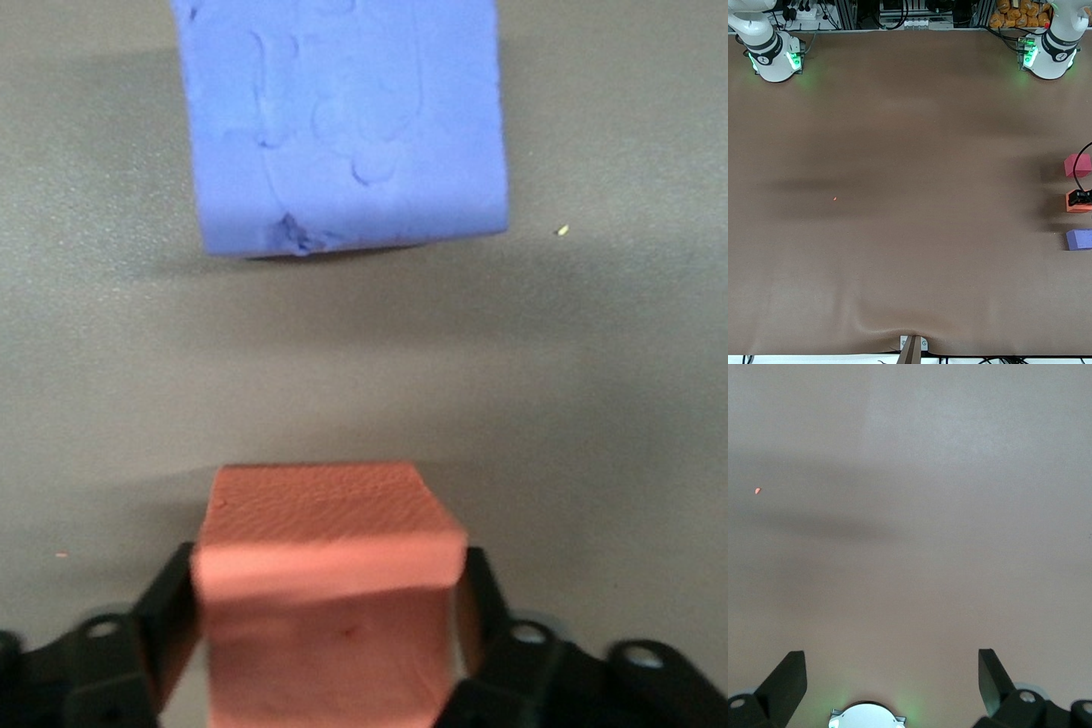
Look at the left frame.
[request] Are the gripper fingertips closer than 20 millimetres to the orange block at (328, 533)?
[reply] no
